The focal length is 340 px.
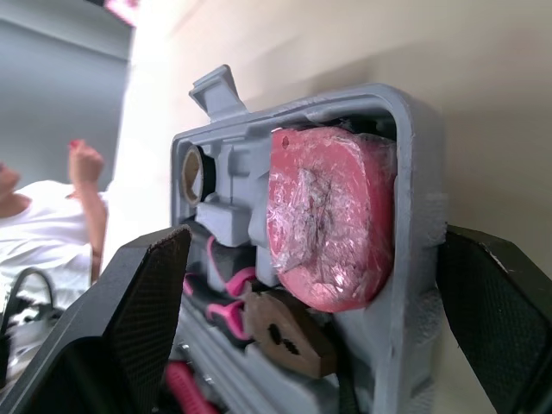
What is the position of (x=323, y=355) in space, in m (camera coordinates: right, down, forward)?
(0.015, 0.047, 0.106)

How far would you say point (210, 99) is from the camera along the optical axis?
0.181 m

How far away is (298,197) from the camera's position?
0.102 m

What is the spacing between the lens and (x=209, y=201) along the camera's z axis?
0.624ft

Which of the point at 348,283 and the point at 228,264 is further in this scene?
the point at 228,264

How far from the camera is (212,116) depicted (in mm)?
182

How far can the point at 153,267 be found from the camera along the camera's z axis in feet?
0.235

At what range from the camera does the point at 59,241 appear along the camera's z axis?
881mm

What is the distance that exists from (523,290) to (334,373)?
0.075 meters

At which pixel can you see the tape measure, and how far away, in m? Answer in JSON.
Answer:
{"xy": [332, 216], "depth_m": 0.090}

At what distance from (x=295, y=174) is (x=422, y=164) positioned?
0.040 m

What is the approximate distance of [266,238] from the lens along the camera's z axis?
5.48 inches

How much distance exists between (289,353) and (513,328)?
77 mm

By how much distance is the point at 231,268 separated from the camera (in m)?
0.162

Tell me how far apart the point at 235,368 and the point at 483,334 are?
0.400 ft

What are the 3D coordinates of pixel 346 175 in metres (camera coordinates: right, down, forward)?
(0.018, -0.009, 0.086)

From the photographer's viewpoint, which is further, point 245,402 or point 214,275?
point 214,275

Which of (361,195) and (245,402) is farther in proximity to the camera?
(245,402)
